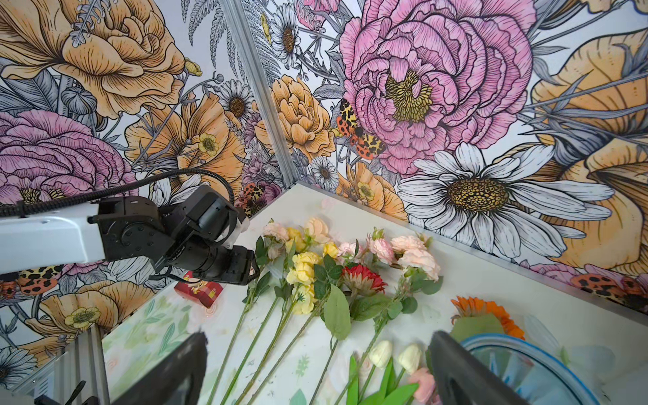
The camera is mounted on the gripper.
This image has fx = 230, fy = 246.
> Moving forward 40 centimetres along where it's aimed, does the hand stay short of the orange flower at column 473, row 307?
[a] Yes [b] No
[b] No
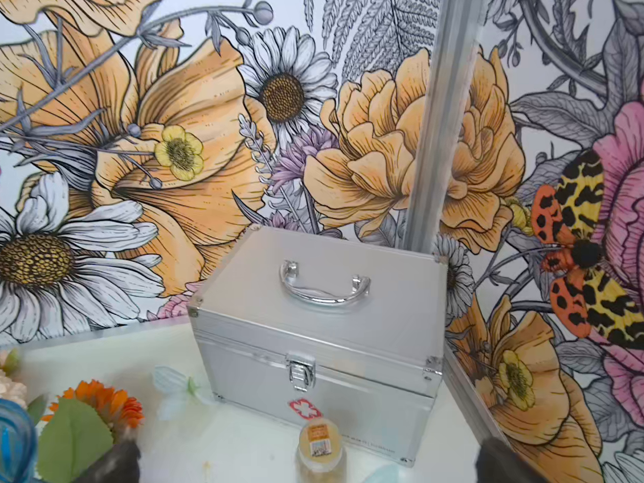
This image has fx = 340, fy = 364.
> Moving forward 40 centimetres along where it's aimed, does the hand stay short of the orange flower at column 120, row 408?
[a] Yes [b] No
[b] No
